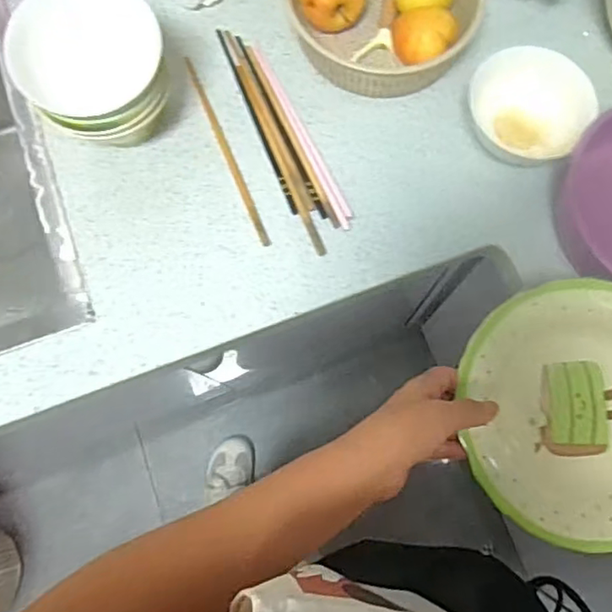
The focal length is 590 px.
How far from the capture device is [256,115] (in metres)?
0.63

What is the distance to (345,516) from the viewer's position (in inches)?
14.71

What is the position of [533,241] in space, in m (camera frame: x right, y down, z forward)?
(0.239, -0.068, 0.594)

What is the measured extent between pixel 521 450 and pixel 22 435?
3.892ft

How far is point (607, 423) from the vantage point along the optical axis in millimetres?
491

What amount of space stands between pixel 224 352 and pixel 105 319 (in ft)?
2.68

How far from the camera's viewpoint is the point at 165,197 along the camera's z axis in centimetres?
61.5

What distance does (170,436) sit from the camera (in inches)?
54.43

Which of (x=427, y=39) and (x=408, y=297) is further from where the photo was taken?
(x=408, y=297)

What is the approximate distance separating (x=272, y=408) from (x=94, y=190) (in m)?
0.91

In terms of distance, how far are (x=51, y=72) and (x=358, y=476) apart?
41.4cm

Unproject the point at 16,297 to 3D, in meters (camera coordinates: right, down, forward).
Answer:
(-0.388, -0.014, 0.825)

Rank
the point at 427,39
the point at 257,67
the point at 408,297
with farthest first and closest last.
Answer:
the point at 408,297, the point at 257,67, the point at 427,39

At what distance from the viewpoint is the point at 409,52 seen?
58.3 centimetres

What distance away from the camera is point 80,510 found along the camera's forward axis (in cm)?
136.9

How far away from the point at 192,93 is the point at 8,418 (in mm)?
373

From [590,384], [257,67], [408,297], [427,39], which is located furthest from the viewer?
[408,297]

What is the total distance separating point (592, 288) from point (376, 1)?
415 millimetres

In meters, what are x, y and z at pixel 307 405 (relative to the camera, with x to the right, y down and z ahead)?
(0.007, 0.241, 1.465)

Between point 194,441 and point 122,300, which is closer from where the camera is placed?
point 122,300

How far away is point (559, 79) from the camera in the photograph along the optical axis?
0.56 meters

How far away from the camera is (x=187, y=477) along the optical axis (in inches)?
54.51

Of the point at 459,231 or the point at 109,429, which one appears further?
the point at 109,429
